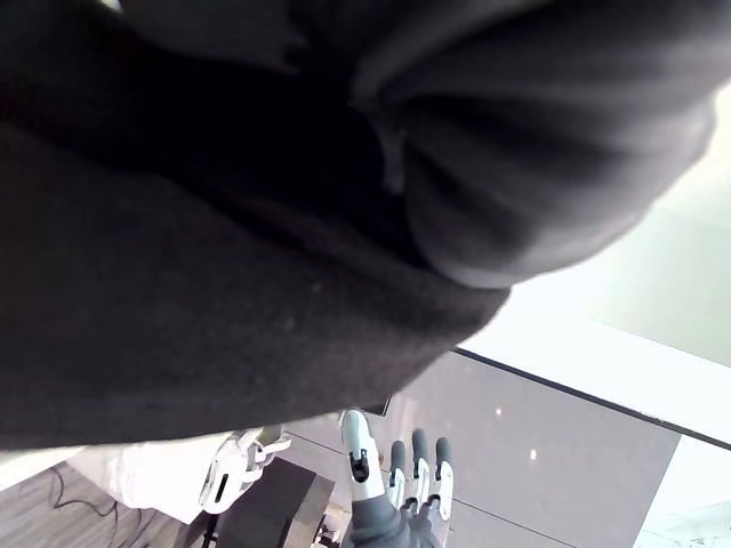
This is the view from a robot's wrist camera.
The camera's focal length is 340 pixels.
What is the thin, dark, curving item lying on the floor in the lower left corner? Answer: A cable
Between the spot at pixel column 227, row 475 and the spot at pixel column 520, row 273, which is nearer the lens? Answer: In the depth comparison of the spot at pixel column 520, row 273 and the spot at pixel column 227, row 475, the closer one is the spot at pixel column 520, row 273.
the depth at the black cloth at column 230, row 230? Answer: From the viewpoint of this photo, the black cloth at column 230, row 230 is 2.4 inches away.
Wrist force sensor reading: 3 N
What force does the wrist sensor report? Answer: 3 N
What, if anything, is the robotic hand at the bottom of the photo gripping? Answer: Nothing visible; its fingers are open
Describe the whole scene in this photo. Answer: Dark fabric covers most of the upper and left parts of the view. Below it, a robotic hand with white and dark grey fingers is raised in front of a grey panelled surface. Part of a wood-look floor with a dark cable and some white equipment shows at the lower left, and the right side is bright and pale.
